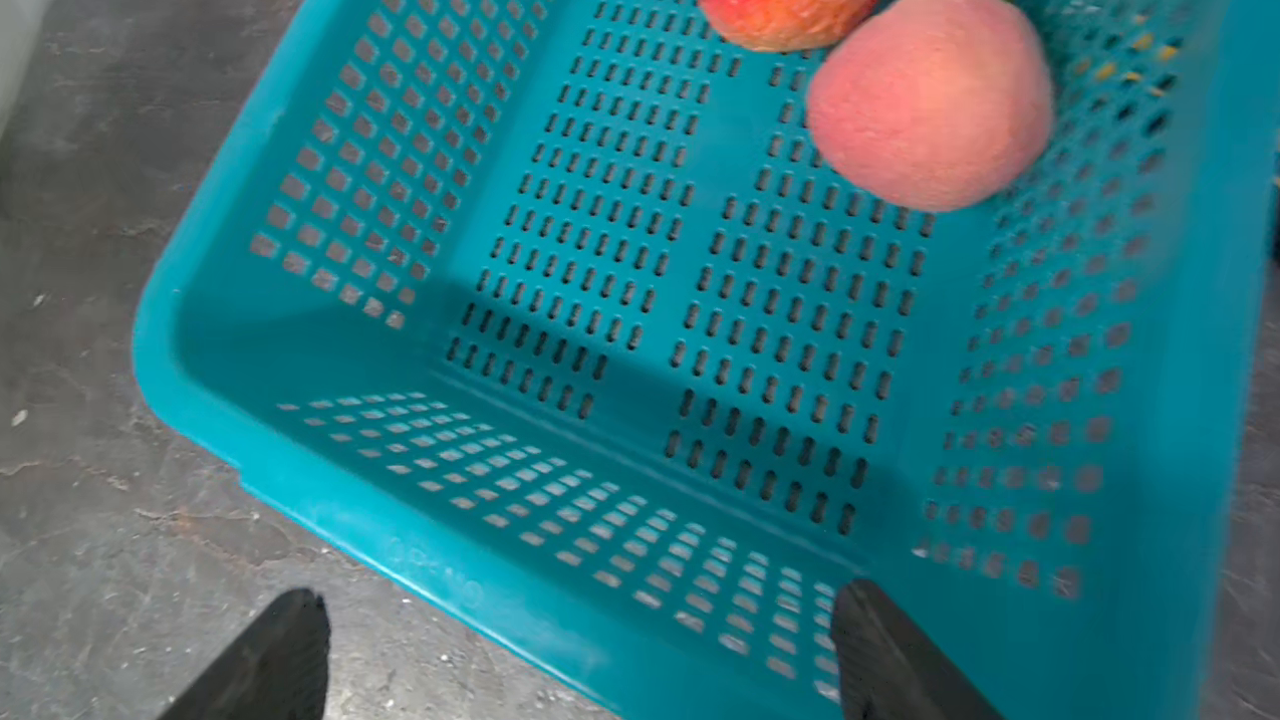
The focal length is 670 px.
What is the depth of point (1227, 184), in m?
0.143
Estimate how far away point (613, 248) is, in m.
0.285
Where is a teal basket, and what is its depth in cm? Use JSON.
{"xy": [632, 384], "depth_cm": 26.4}
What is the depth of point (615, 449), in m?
0.257
